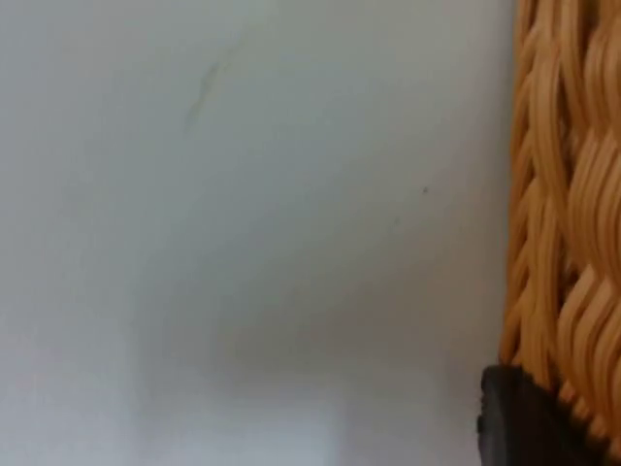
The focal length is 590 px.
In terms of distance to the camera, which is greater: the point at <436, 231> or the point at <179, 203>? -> The point at <436, 231>.
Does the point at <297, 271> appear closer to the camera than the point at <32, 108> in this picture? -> Nope.
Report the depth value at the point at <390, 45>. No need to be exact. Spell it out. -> One hundred twenty millimetres.
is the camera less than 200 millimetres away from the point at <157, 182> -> Yep.
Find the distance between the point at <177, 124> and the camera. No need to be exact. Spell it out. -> One hundred eleven millimetres.
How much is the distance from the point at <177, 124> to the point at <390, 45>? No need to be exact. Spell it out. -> Forty-five millimetres.
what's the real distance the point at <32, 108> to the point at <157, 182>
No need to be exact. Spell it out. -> Twenty-four millimetres.
